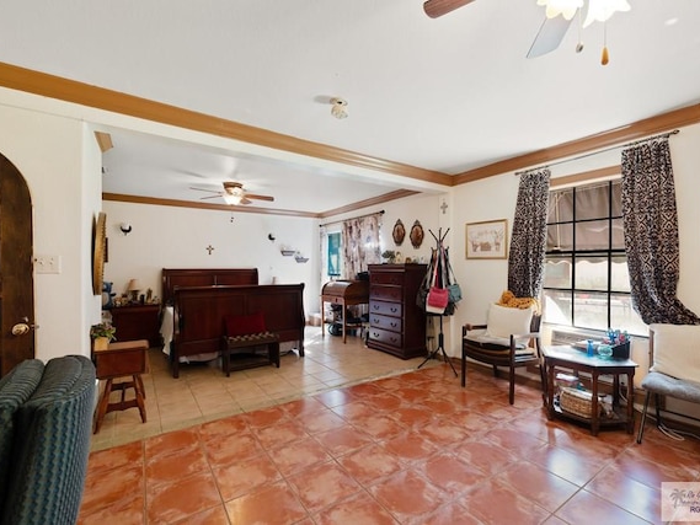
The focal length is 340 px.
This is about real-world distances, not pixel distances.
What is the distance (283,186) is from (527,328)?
382cm

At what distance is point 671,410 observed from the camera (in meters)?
2.67

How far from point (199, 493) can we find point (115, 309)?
422cm

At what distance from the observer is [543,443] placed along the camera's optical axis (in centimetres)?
243

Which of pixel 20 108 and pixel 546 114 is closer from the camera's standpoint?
pixel 20 108

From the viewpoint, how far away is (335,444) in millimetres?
2450

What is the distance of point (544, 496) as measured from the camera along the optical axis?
6.17 feet

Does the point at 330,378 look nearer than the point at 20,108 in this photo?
No

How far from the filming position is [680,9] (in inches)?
62.5

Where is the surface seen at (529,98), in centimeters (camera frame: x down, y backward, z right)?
(-121, -246, 133)

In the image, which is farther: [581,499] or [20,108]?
[20,108]

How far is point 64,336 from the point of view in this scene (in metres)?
2.34

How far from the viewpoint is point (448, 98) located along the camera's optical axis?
2.49 m

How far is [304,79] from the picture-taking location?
226 cm

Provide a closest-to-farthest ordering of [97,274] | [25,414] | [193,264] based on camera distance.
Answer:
[25,414] < [97,274] < [193,264]

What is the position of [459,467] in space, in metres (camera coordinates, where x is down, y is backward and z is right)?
(1.32, -2.16, 0.71)

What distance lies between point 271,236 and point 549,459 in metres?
6.09

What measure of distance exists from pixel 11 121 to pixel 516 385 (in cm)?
470

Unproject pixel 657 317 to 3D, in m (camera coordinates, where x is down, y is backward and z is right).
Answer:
(0.46, -2.72, 2.54)

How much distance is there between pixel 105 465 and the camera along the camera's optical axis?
2231 millimetres

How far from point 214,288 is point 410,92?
3194mm

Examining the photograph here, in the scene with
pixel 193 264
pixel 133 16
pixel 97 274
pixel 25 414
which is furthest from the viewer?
pixel 193 264

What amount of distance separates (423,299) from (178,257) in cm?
450
